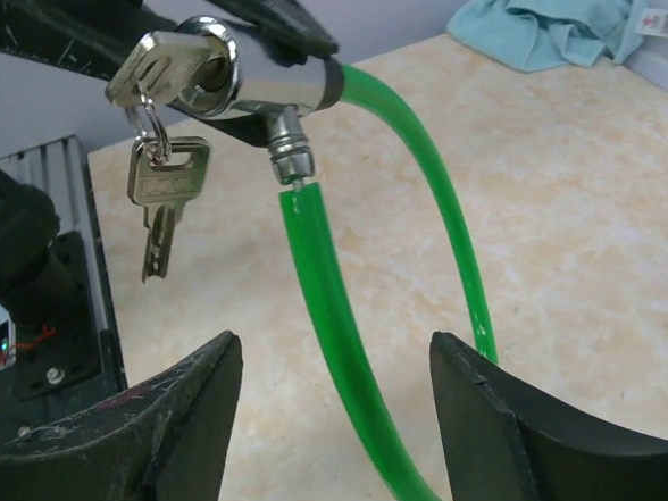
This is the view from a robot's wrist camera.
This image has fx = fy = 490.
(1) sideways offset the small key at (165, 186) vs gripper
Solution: left 3.9 centimetres
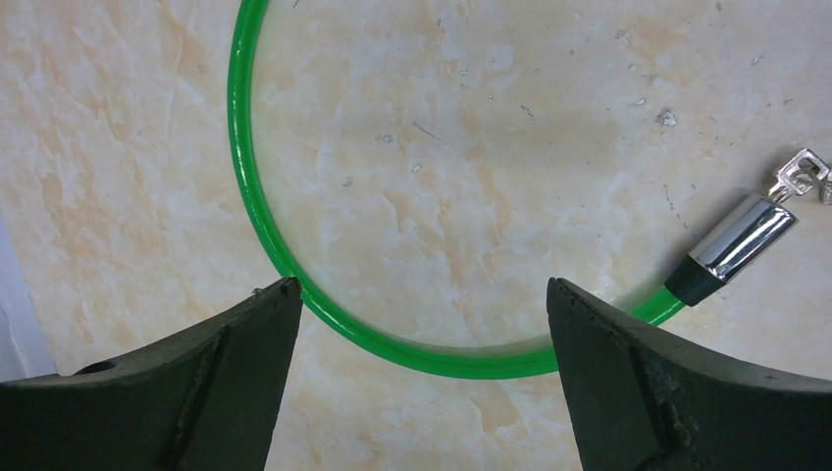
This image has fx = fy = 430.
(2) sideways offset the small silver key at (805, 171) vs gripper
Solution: right 17.0 centimetres
